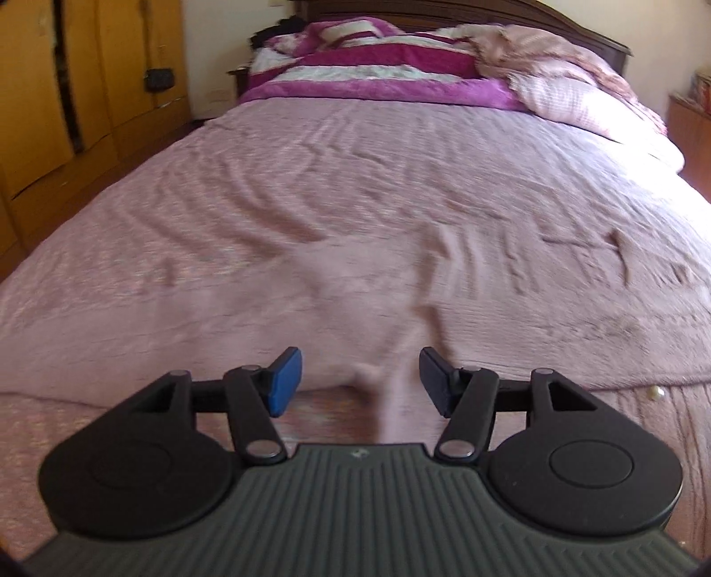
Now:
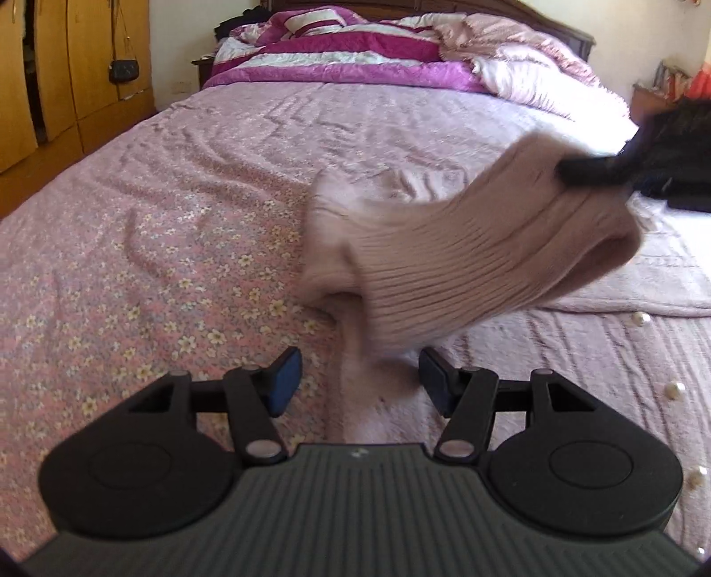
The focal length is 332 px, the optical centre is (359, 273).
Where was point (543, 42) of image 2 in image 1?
[580, 56]
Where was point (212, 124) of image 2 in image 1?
[249, 151]
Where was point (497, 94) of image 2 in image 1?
[535, 113]
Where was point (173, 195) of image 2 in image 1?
[210, 244]
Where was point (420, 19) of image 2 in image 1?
[456, 30]
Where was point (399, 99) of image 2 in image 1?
[437, 122]
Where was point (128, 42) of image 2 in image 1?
[162, 51]
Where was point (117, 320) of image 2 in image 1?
hidden
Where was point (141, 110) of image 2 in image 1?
[178, 118]
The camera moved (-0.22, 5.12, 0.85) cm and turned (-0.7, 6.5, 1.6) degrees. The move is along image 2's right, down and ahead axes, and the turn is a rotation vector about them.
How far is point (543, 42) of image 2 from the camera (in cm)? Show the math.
Same point in image 1: (580, 56)
Lens distortion: too large to triangulate
Depth by eye ≈ 95.4 cm
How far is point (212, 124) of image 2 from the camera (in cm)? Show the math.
Same point in image 1: (249, 151)
Lens distortion: too large to triangulate
Depth by eye ≈ 54.0 cm
